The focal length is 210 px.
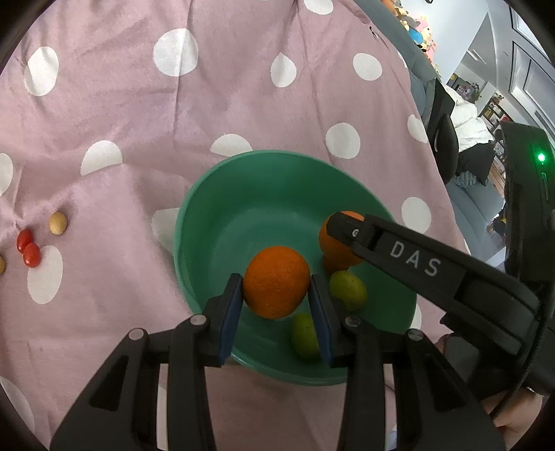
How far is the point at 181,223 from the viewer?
0.12 m

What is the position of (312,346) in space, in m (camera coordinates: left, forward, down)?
(-0.028, 0.151, 0.096)

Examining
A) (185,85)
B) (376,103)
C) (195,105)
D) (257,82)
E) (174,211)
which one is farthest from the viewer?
(376,103)

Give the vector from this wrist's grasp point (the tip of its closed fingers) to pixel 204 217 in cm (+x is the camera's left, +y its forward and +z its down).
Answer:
(6.2, 4.2, -4.3)

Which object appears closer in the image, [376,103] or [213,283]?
[213,283]

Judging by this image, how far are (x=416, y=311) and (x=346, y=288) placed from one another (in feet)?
0.62

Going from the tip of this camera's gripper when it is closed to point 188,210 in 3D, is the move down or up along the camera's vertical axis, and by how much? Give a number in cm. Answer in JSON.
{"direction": "up", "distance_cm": 4.6}

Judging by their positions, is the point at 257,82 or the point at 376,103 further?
the point at 376,103

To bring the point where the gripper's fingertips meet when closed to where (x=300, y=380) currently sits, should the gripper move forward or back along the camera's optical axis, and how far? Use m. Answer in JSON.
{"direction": "back", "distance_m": 0.041}

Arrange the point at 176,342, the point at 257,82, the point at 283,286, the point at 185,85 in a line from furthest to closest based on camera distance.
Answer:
the point at 257,82 → the point at 185,85 → the point at 283,286 → the point at 176,342

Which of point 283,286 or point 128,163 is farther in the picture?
point 128,163

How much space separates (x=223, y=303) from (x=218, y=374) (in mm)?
78

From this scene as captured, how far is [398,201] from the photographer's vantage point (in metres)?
0.34

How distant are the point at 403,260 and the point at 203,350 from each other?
0.08 metres

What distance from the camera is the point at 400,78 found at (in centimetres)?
35.6

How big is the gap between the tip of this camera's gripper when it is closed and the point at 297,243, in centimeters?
11.3

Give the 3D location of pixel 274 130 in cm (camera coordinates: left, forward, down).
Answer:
(0.6, 33.9, -16.5)

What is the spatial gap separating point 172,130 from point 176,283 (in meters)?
0.23

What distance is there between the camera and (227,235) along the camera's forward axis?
209 mm

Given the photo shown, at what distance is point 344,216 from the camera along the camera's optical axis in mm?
143

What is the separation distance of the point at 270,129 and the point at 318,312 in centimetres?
32.2

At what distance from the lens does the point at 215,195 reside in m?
0.18

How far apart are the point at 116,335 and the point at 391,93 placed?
571mm

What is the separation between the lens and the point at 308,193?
243 mm

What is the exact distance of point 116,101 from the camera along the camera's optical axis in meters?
0.18

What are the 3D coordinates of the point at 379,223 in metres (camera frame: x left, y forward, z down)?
(-0.040, 0.077, -0.002)

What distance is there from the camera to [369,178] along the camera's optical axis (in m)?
0.35
